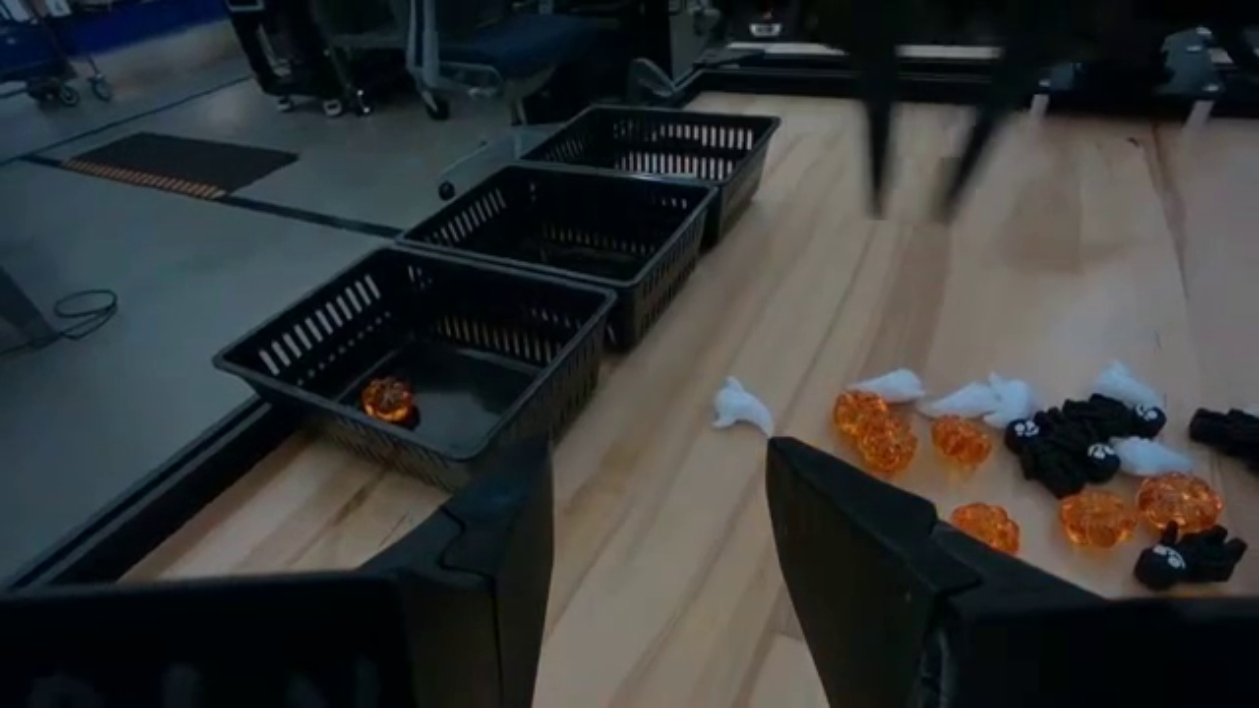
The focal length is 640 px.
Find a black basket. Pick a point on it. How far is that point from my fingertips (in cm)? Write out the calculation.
Where the fingertips would meet: at (693, 471), depth: about 11.0 cm
Black basket: at (469, 327), depth: about 35.1 cm
Forward = object depth - fingertip depth = 35.1 - 11.0 = 24.1 cm
Right of the fingertips: about -10.1 cm
Down from the fingertips: about -3.7 cm
Straight-line distance = sqrt(forward^2 + right^2 + down^2) = sqrt(24.1^2 + (-10.1)^2 + (-3.7)^2) = 26.4 cm
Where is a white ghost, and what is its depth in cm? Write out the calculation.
Location: (740, 410)
Edge pixels: (714, 401), (768, 409)
Size in pixels = sqrt((768 - 714)^2 + (409 - 401)^2) = 55 px
Physical size: about 2.5 cm
Distance from the camera = focal length * physical size / size in pixels = 640 * 2.5 / 55 = 29.1 cm
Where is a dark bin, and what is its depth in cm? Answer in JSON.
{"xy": [658, 140], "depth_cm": 48.1}
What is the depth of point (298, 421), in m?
0.31
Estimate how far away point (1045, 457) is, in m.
0.25
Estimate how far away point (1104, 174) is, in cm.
43.0
